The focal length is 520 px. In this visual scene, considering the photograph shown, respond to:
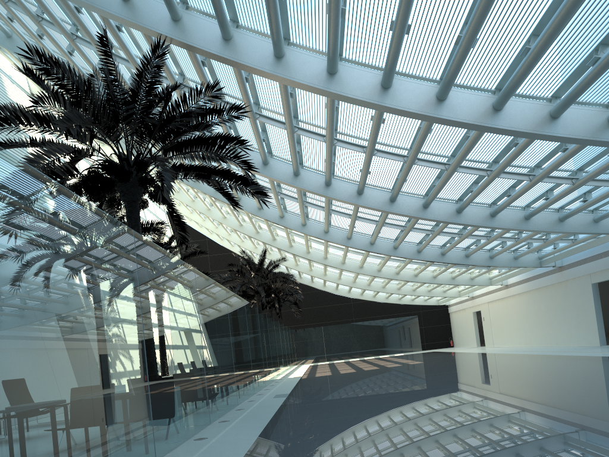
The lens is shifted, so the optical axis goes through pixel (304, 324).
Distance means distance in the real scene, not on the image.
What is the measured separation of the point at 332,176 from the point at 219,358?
7431 millimetres

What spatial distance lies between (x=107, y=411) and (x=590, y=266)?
18457 millimetres

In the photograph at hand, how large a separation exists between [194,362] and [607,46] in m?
7.48

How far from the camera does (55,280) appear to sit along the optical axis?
4025mm

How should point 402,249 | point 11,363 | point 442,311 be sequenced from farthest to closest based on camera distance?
point 442,311, point 402,249, point 11,363

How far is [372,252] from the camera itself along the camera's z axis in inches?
823

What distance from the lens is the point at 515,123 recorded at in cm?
871

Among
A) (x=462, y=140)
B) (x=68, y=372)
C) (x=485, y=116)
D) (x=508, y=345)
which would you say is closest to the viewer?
(x=68, y=372)

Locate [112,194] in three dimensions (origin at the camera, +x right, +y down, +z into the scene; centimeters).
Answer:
(-370, -252, 1000)

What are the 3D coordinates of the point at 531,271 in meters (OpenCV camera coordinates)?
(10.31, -2.42, 23.49)

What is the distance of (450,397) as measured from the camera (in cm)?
903

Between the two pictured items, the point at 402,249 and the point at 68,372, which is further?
the point at 402,249

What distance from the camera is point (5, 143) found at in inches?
371

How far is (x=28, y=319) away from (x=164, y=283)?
3.38 metres

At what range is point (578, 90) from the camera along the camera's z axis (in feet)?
25.6

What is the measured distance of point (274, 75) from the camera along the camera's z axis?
8.93 m

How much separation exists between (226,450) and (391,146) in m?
8.57

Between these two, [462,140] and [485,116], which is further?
[462,140]

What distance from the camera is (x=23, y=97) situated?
2072 cm

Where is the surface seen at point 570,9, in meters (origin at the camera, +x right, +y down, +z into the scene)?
(3.15, -3.73, 6.14)

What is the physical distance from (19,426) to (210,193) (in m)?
19.0

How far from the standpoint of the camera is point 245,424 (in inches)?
329

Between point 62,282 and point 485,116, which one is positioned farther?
point 485,116
